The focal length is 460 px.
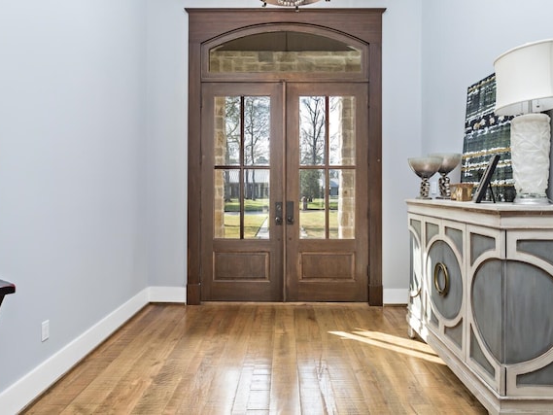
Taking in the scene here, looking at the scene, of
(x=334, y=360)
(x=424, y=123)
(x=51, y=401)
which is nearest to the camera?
(x=51, y=401)

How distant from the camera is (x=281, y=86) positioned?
462 cm

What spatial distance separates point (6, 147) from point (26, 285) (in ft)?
2.39

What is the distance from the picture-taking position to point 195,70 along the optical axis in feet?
15.1

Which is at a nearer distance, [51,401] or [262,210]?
[51,401]

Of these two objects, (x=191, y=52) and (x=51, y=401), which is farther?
(x=191, y=52)

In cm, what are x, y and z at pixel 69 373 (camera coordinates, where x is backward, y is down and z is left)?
(-287, 103, 128)

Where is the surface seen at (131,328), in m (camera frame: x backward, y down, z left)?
(-3.84, 1.00, 1.20)

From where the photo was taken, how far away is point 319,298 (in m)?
4.63

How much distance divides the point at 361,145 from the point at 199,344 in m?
2.48

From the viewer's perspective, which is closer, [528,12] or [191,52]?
[528,12]

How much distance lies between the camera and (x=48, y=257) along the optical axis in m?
2.66

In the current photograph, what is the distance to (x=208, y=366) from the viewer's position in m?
2.95

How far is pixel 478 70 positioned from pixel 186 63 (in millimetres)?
2753

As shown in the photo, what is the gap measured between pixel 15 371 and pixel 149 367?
2.65 feet

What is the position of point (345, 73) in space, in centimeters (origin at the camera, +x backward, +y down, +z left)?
(-462, -135, -69)

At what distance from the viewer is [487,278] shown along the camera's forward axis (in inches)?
85.4

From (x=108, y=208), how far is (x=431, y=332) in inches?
99.7

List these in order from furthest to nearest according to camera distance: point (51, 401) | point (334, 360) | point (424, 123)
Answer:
point (424, 123) > point (334, 360) > point (51, 401)

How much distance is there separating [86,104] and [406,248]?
317 cm

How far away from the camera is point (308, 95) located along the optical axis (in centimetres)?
464

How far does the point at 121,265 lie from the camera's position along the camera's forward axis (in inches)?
155

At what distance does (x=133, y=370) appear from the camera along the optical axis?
2895 millimetres
